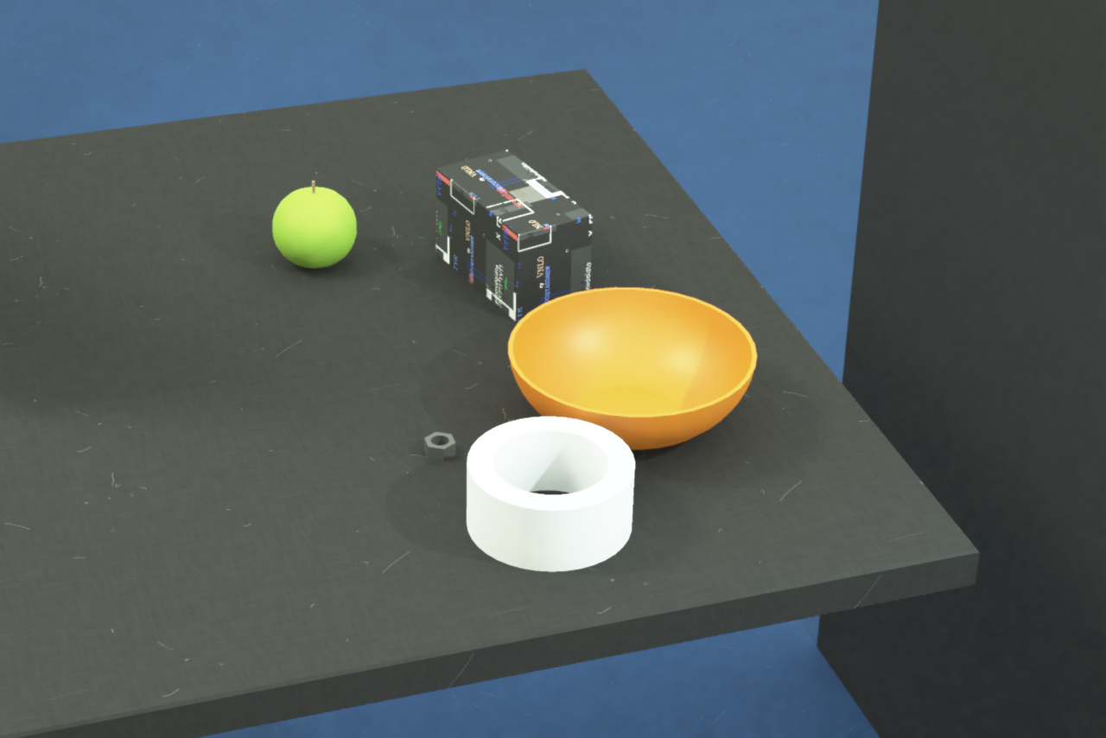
If I'm looking through this camera, how far away is the box @ x=511, y=232? Tell me briefly. -> 1.95 m, roughly.
How far back from the lens is the nut @ x=440, y=446? Tell me briefly. -> 1.82 m from the camera.
What distance is there between the nut @ x=440, y=446 and the bowl @ x=633, y=363? Answer in a sentence. -> I'd say 0.18 m.
How much extra distance from the camera does the spot at pixel x=485, y=717 have compared with the spot at pixel x=601, y=442? Tell me briefly. -> About 0.95 m.
How far is the bowl @ x=633, y=363 from where the picture was taken? Tell me briefly. -> Somewhere near 1.92 m.
Along the viewing direction, how far away is the spot at pixel x=443, y=214? Tell me briefly. -> 2.04 m or so.
